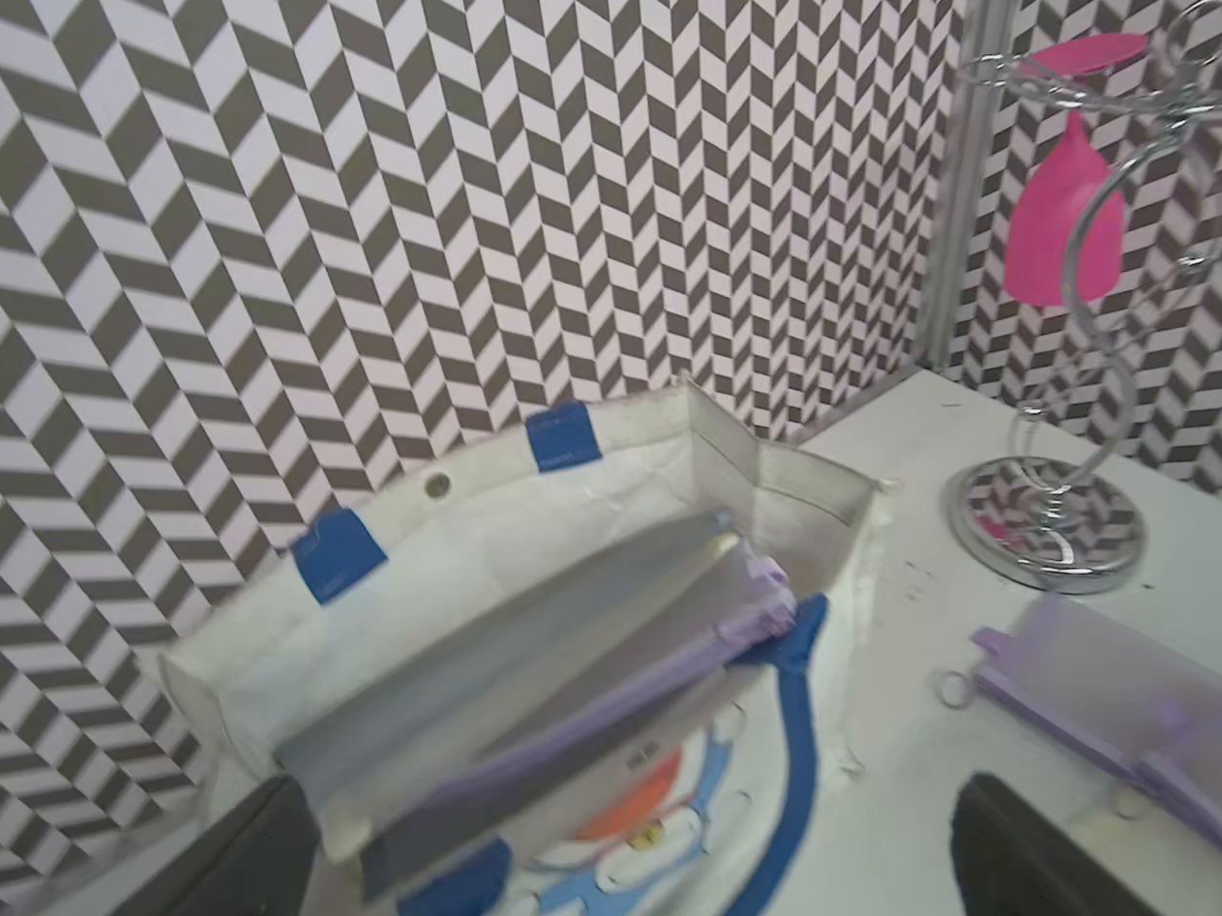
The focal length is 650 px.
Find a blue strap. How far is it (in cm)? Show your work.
Location: (335, 552)
Endpoints: (312, 524), (355, 583)
Size in the image = √((355 − 312)² + (583 − 524)²) = 73 px
True size ≈ 3.8 cm
Depth = focal length × true size ÷ size in the image = 650 × 3.8 ÷ 73 = 33.8 cm
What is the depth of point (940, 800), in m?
0.412
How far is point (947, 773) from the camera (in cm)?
42.4
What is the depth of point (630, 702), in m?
0.251
